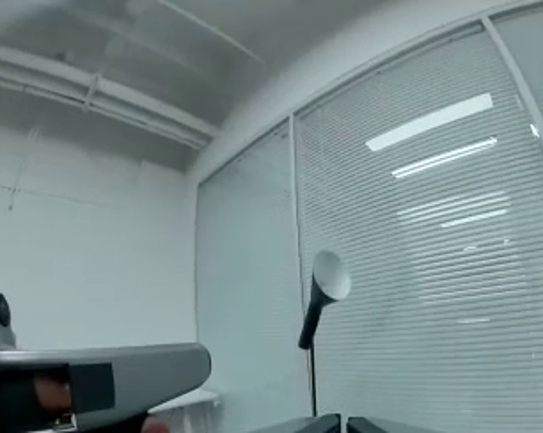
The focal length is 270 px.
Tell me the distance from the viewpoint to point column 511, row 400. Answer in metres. 0.459 metres
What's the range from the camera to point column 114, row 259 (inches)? 72.5 inches
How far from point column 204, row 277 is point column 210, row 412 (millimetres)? 956 millimetres
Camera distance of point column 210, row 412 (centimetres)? 158.4 centimetres
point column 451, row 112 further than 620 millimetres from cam yes
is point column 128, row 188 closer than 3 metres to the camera yes
